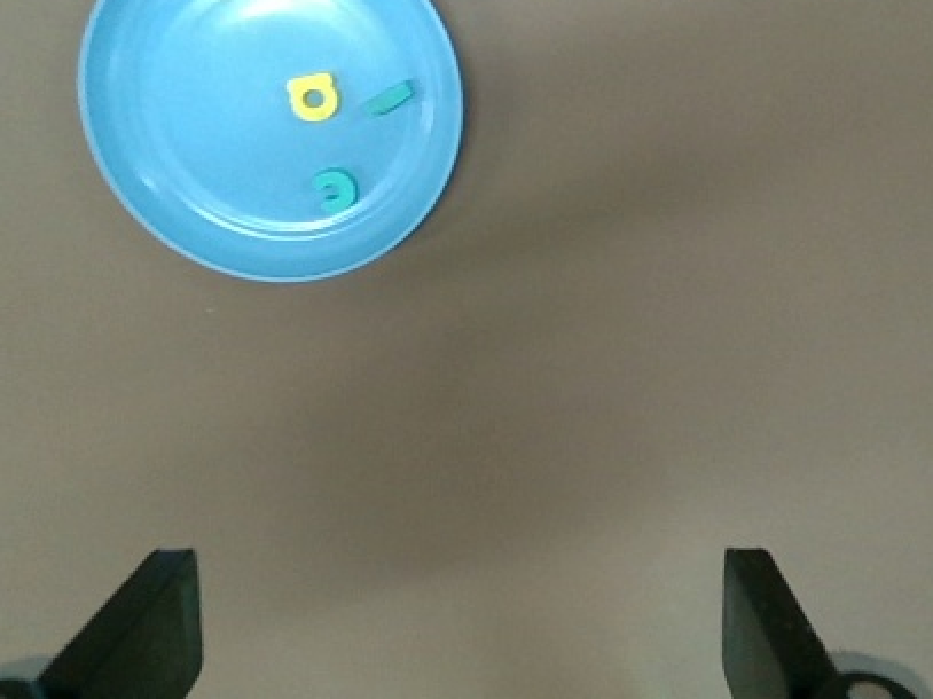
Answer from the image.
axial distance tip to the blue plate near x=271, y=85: 32.7 centimetres.
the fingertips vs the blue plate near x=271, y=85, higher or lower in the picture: Lower.
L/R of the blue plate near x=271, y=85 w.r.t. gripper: Left.
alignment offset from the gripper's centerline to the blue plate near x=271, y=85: 12.5 centimetres left; 11.3 centimetres up.
